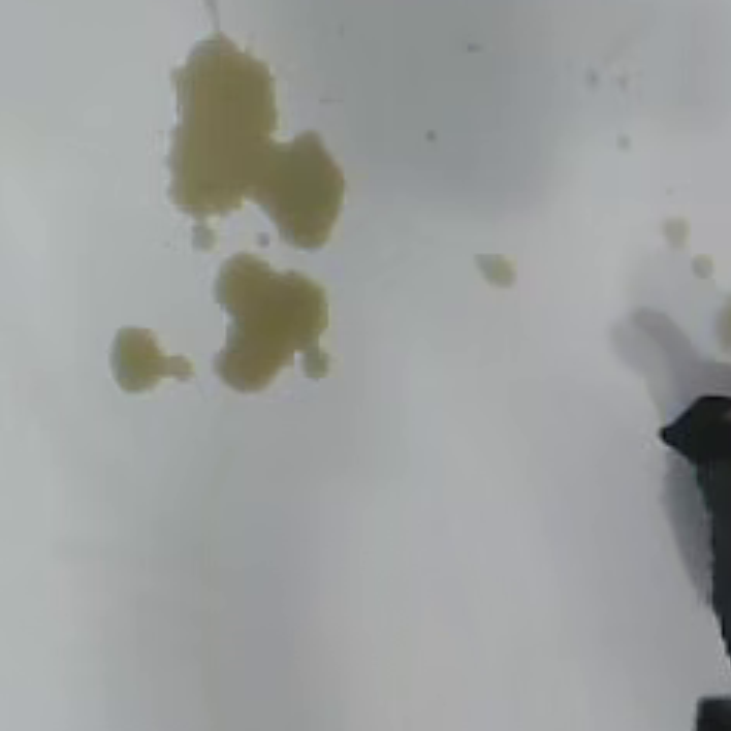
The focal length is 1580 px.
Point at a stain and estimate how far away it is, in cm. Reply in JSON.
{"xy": [277, 311], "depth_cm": 35.5}
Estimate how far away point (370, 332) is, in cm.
34.6
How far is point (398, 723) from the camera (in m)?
0.360
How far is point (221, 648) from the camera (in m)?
0.377
